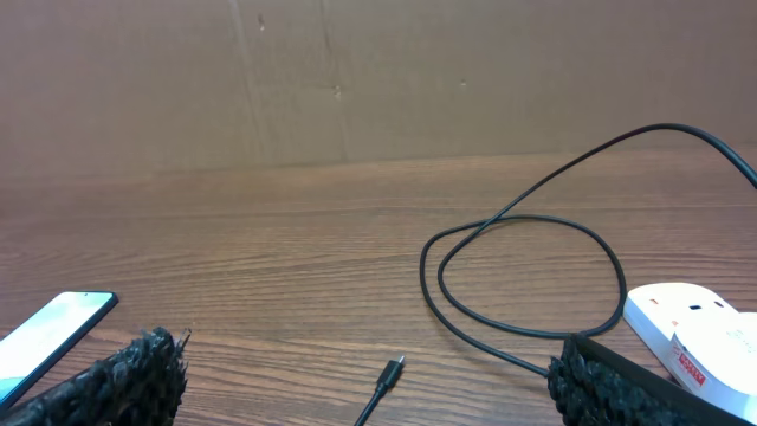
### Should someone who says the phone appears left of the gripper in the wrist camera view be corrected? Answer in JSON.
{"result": "no"}

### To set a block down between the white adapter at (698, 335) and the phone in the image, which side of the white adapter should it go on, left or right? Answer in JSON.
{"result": "left"}

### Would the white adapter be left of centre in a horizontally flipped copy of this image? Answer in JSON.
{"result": "yes"}

